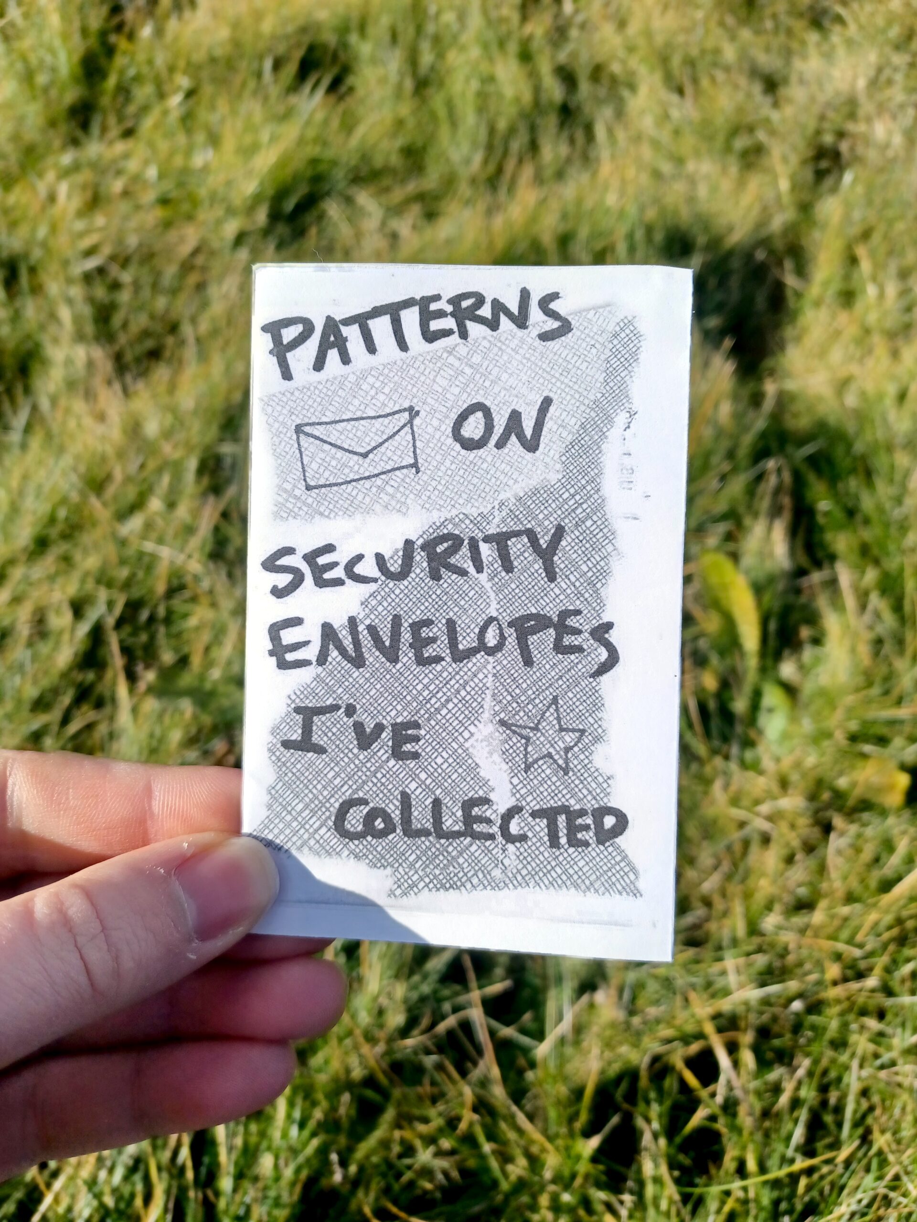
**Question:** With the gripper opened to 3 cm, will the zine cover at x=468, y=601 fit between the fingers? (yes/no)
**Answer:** No.

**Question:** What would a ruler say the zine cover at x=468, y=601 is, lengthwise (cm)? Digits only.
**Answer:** 10.3

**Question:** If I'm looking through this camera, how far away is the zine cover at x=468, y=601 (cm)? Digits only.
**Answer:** 22.5

